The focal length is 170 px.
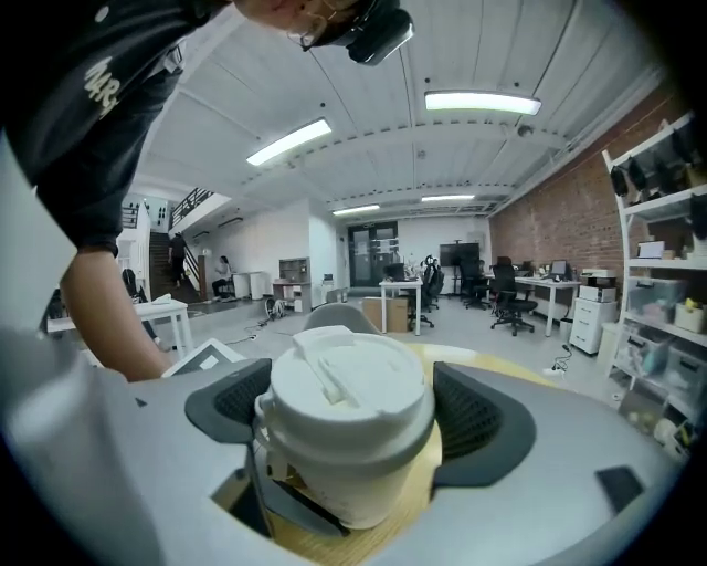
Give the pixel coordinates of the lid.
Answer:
(347,381)

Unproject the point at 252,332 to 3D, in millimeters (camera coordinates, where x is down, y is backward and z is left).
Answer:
(953, -2731, 1798)

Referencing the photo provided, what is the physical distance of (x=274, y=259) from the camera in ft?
14.18

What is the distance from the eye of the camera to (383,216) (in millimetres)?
5060

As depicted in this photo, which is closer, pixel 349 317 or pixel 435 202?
pixel 349 317

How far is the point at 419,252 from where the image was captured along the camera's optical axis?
5.03 metres

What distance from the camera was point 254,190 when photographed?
2999mm

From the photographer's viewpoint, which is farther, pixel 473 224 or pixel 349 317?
pixel 473 224

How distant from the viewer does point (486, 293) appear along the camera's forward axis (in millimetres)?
3844

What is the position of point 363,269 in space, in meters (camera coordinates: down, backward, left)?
(-0.369, -5.579, -0.445)

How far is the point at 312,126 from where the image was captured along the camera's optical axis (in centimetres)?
138.7

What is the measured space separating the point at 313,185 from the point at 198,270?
158.72 inches

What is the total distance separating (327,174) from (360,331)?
3303mm

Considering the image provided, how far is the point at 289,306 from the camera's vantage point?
394.6cm

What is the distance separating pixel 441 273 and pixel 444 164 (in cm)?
216.3

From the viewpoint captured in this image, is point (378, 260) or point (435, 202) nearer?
point (435, 202)

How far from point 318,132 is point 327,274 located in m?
3.05

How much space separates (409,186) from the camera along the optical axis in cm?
362.1
